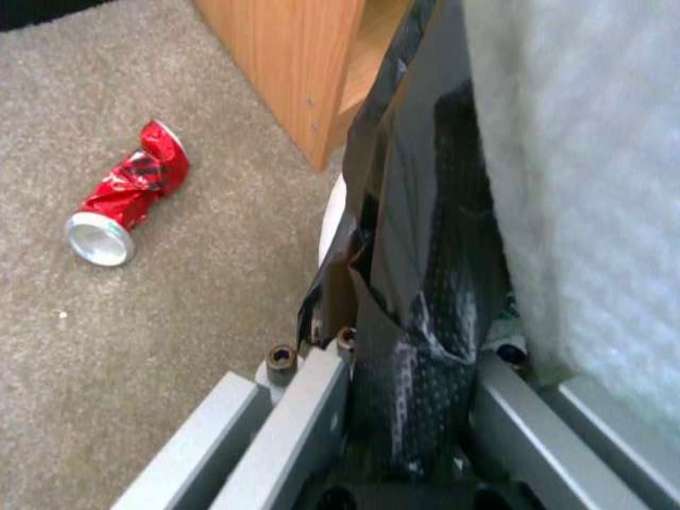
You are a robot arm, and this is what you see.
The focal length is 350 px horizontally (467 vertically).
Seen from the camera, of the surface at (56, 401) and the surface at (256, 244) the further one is the surface at (256, 244).
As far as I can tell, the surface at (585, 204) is 6.3 cm from the camera.
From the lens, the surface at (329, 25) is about 32.6 cm away.
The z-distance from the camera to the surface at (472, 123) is 6.7 cm.
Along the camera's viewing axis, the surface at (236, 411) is 7.2 cm out.
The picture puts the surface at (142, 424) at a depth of 29.2 cm.
